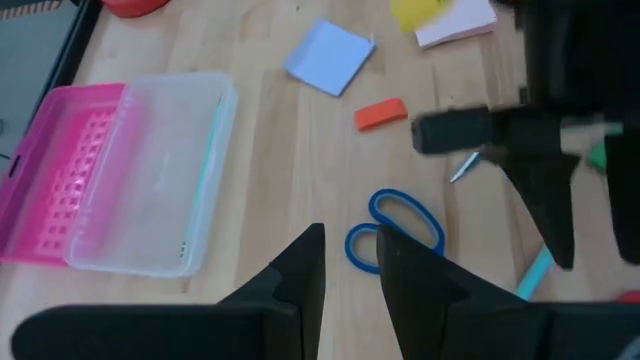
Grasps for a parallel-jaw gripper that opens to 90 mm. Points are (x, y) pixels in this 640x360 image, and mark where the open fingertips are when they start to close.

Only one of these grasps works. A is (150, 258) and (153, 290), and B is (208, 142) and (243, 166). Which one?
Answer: A

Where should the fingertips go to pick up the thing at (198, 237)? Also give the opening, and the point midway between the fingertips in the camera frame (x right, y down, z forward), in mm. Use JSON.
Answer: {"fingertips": [[201, 163], [249, 143]], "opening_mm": 56, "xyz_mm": [-101, -30, 337]}

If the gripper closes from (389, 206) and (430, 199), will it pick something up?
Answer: No

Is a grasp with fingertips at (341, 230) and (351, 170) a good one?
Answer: No

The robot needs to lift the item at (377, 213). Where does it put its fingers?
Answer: [[403, 221], [415, 184]]

